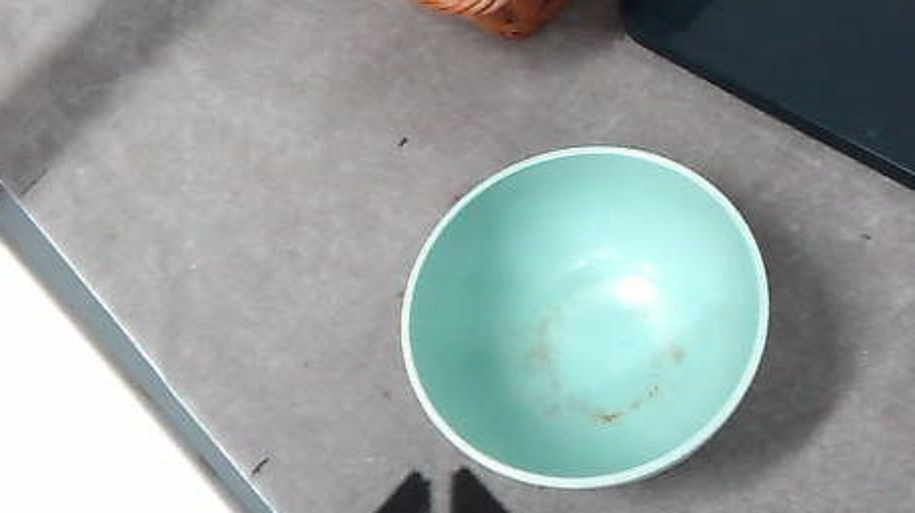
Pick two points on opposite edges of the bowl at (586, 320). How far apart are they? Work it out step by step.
Actual size ≈ 11.9 cm
Edge pixels: (402, 317), (768, 317)
Size in the image = 768 - 402 = 366 px
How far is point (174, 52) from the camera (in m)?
0.492
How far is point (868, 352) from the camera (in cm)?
31.2
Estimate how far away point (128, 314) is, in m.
0.425
